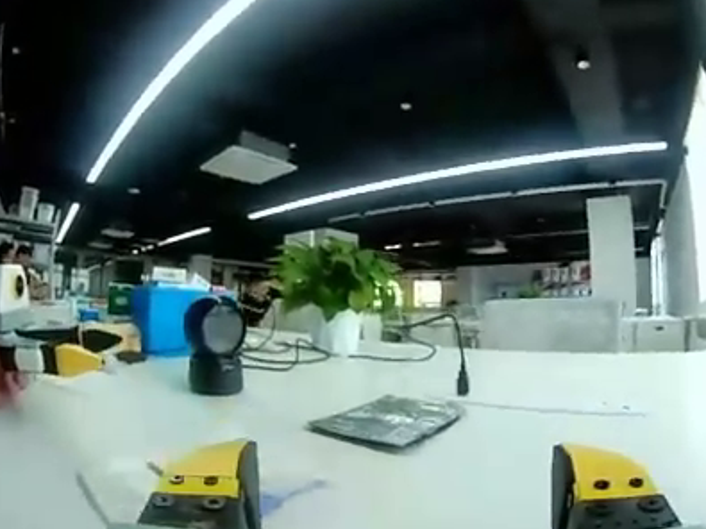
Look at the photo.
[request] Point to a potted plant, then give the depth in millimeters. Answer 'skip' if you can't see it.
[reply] 333,283, 953 millimeters
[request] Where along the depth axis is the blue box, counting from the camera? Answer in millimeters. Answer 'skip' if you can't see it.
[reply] Maybe 735 millimeters.
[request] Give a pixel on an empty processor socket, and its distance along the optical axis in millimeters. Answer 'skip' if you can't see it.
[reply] skip
